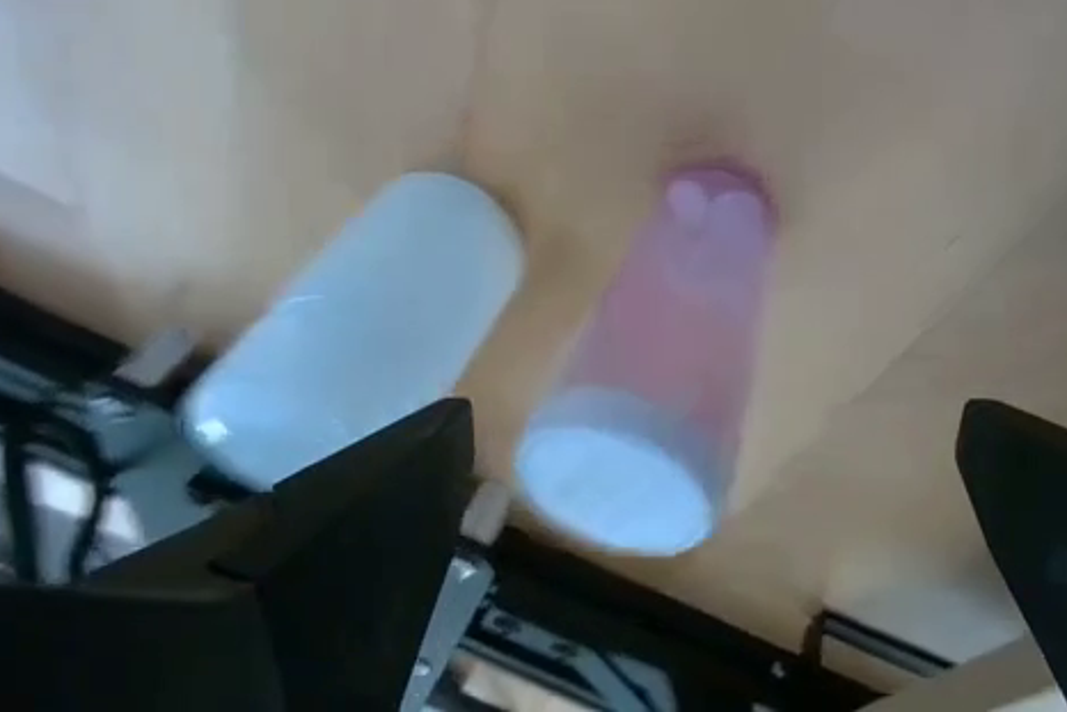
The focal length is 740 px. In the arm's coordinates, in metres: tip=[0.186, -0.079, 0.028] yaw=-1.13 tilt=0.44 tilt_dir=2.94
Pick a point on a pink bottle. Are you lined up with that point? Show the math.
Pink bottle: pixel (630, 440)
Going straight down, the gripper lands at: (714, 436)
Offset right in the picture: about -0.007 m
Offset up in the picture: about 0.019 m
Picture right, in the arm's axes = (cos(yaw), sin(yaw)) = (cos(-1.13), sin(-1.13)) = (0.427, -0.904)
Picture up, in the arm's axes = (-sin(yaw), cos(yaw)) = (0.904, 0.427)
Move = offset right * picture right + offset up * picture up = -0.007 * (0.427, -0.904) + 0.019 * (0.904, 0.427) = (0.014, 0.014) m
New position = tip + move = (0.186, -0.079) + (0.014, 0.014) = (0.200, -0.065) m
Length of the move = sqrt(0.014^2 + 0.014^2) = 0.01980 m
Lined up (within 0.02 m)? 0.01980 < 0.02, so yes
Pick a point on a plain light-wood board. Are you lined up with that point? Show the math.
Plain light-wood board: pixel (1029, 81)
Going straight down, the gripper lands at: (714, 436)
Offset right in the picture: about 0.035 m
Offset up in the picture: about 0.042 m
Picture right, in the arm's axes = (cos(yaw), sin(yaw)) = (cos(-1.13), sin(-1.13)) = (0.427, -0.904)
Picture up, in the arm's axes = (-sin(yaw), cos(yaw)) = (0.904, 0.427)
Move = offset right * picture right + offset up * picture up = 0.035 * (0.427, -0.904) + 0.042 * (0.904, 0.427) = (0.053, -0.014) m
New position = tip + move = (0.186, -0.079) + (0.053, -0.014) = (0.239, -0.093) m
Length of the move = sqrt(0.053^2 + (-0.014)^2) = 0.055 m
Lined up (within 0.02 m)? 0.055 >= 0.02, so no
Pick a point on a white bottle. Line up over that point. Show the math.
White bottle: pixel (360, 344)
Going straight down, the gripper lands at: (714, 436)
Offset right in the picture: about -0.057 m
Offset up in the picture: about 0.005 m
Picture right, in the arm's axes = (cos(yaw), sin(yaw)) = (cos(-1.13), sin(-1.13)) = (0.427, -0.904)
Picture up, in the arm's axes = (-sin(yaw), cos(yaw)) = (0.904, 0.427)
Move = offset right * picture right + offset up * picture up = -0.057 * (0.427, -0.904) + 0.005 * (0.904, 0.427) = (-0.020, 0.054) m
New position = tip + move = (0.186, -0.079) + (-0.020, 0.054) = (0.166, -0.025) m
Length of the move = sqrt((-0.020)^2 + 0.054^2) = 0.058 m
Lined up already (within 0.02 m)? 0.058 >= 0.02, so no
